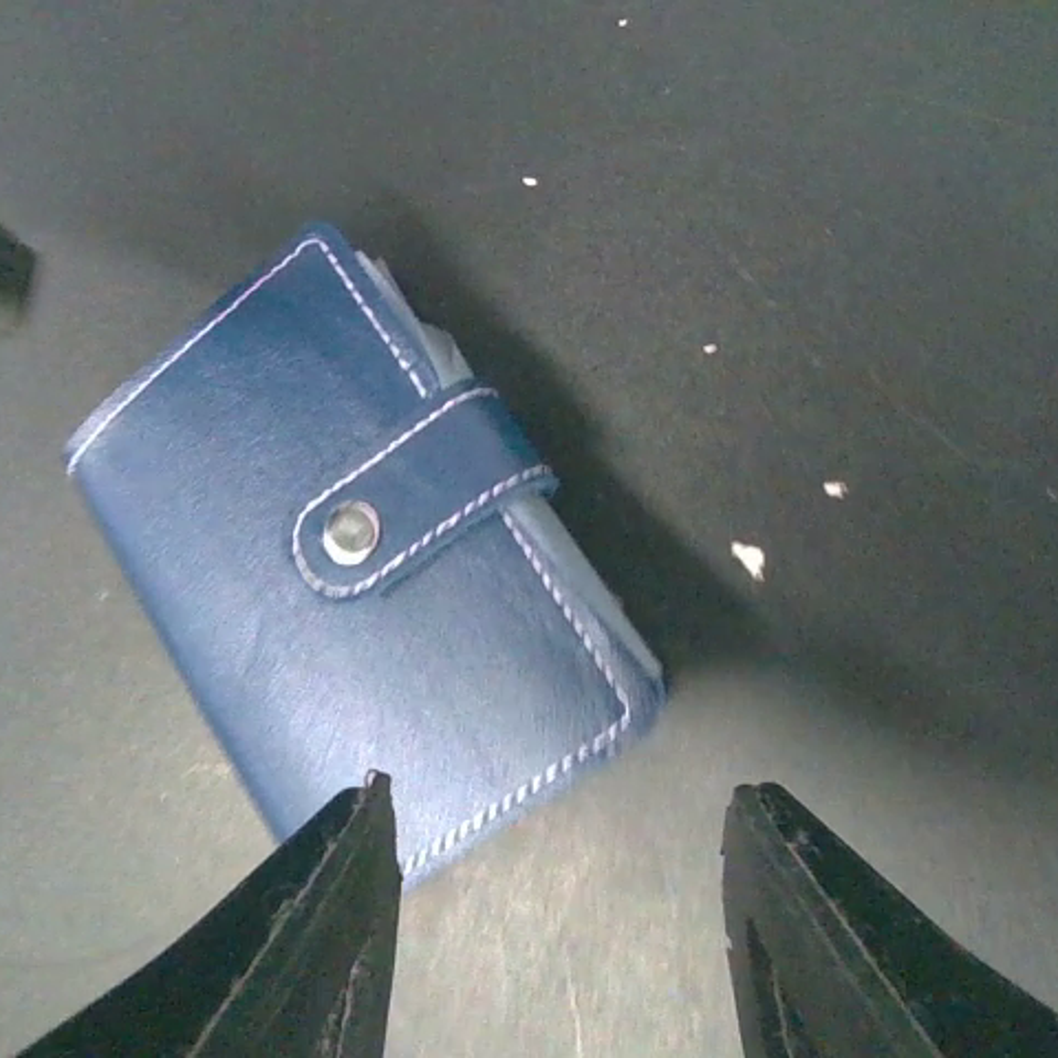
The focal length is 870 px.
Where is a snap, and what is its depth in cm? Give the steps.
Position in the image: (351, 530)
Endpoints: (350, 503), (350, 565)
Size in the image = 565 − 503 = 62 px
Physical size ≈ 1.0 cm
Distance from the camera = focal length × physical size ÷ size in the image = 870 × 1.0 ÷ 62 = 14.0 cm
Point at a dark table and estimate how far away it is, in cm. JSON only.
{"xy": [898, 265], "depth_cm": 14.0}
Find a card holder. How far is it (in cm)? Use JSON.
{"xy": [358, 585], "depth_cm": 14.1}
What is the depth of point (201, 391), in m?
0.15
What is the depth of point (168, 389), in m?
0.16
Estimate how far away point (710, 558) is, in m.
0.15
